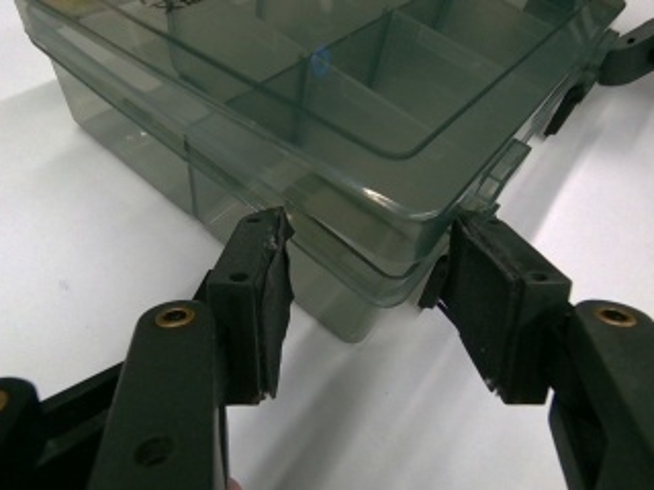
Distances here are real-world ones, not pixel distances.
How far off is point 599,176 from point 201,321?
0.195m

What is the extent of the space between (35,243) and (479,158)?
127mm

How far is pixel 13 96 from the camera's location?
165mm

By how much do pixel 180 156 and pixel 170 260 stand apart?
33mm

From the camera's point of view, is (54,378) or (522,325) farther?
(54,378)

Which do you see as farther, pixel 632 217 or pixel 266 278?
pixel 632 217

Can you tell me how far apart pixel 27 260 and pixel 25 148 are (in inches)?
1.85

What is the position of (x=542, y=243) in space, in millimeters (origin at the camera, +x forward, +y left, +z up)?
(165, -82, 0)

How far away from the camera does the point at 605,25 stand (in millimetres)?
181

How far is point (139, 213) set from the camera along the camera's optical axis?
0.144 meters

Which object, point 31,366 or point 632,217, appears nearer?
point 31,366

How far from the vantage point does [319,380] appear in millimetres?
122

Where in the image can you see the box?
[336, 131]

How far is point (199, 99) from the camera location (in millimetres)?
111

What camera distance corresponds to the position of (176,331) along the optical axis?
68 millimetres

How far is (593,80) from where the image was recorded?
182 millimetres

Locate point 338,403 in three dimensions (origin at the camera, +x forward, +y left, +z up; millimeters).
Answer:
(119, -3, -43)

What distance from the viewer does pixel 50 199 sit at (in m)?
0.142
